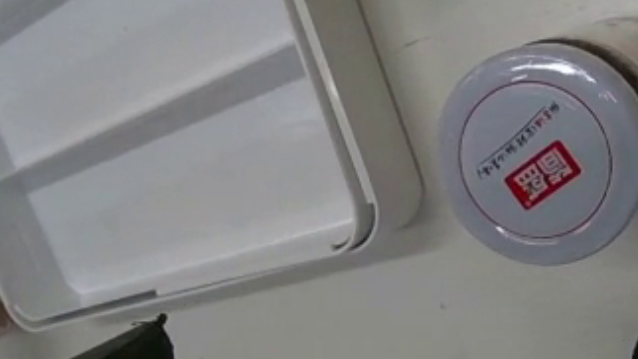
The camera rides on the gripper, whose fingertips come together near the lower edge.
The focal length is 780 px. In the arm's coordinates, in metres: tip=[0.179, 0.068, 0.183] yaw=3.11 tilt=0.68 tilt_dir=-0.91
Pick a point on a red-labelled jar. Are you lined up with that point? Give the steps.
Red-labelled jar: pixel (561, 146)
Where the gripper would land, going straight down: (545, 221)
Offset right in the picture ≈ 0.003 m
Offset up in the picture ≈ 0.021 m
Picture right, in the arm's axes = (cos(yaw), sin(yaw)) = (cos(3.11), sin(3.11)) = (-1.000, 0.032)
Picture up, in the arm's axes = (-sin(yaw), cos(yaw)) = (-0.032, -1.000)
Move = offset right × picture right + offset up × picture up = 0.003 × (-1.000, 0.032) + 0.021 × (-0.032, -1.000) = (-0.004, -0.021) m
Target = tip + move = (0.179, 0.068) + (-0.004, -0.021) = (0.175, 0.047) m
Distance to move = √((-0.004)² + (-0.021)²) = 0.021 m
Lined up (within 0.02 m)? 0.021 ≥ 0.02, so no
